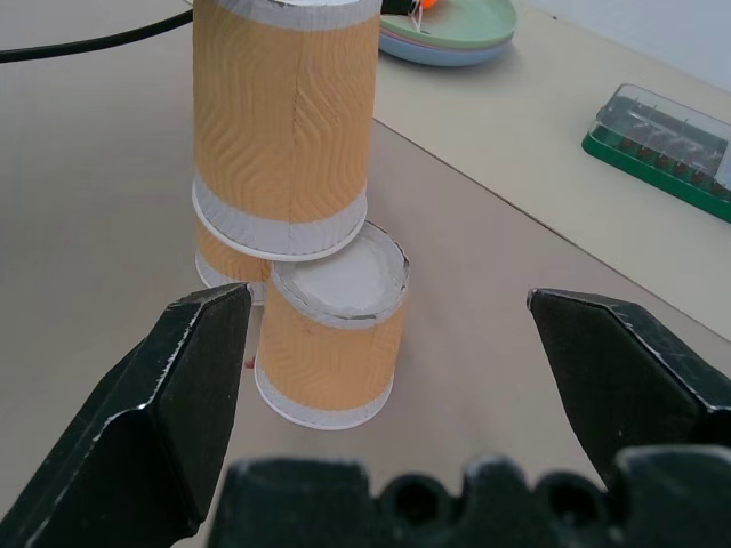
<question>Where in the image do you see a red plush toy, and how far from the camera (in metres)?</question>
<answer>I can't answer that: there isn't a red plush toy in the photo.</answer>
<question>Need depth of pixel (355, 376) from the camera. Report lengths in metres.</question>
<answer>roughly 0.190 meters</answer>
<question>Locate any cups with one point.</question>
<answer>(332, 344)</answer>
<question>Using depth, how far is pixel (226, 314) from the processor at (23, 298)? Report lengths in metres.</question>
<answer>There isn't a processor in this view.</answer>
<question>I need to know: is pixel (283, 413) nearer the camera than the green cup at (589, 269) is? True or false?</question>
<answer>This photo doesn't show any green cup.</answer>
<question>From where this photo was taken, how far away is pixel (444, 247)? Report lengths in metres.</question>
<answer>roughly 0.300 meters</answer>
